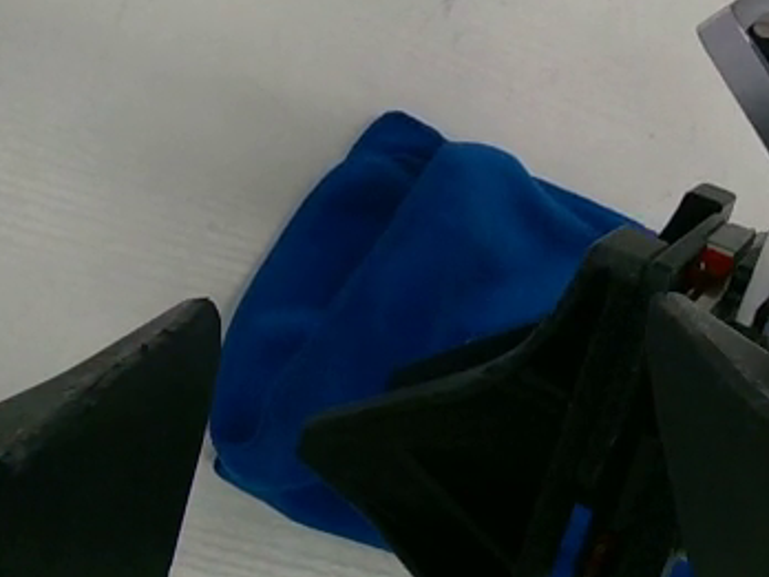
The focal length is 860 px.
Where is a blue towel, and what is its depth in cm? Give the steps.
Pixel: (427, 248)
Opposite edges: (251, 492), (508, 154)
Apparent size = √((508 − 251)² + (492 − 154)²) = 425 px
Real size ≈ 15.9 cm
Depth = focal length × real size / apparent size = 860 × 15.9 / 425 = 32.2 cm
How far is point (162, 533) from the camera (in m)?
0.12
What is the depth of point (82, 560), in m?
0.09
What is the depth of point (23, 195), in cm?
28.4
